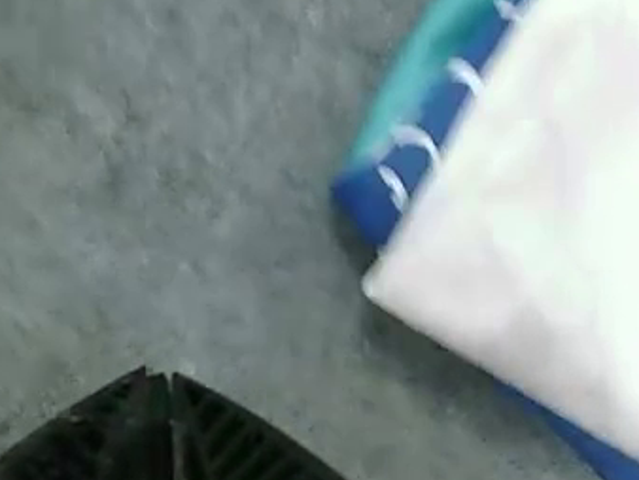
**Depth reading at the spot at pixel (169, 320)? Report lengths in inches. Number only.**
10.0

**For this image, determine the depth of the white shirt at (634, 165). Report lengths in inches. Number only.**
10.0

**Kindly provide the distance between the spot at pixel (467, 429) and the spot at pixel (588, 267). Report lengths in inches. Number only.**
3.3

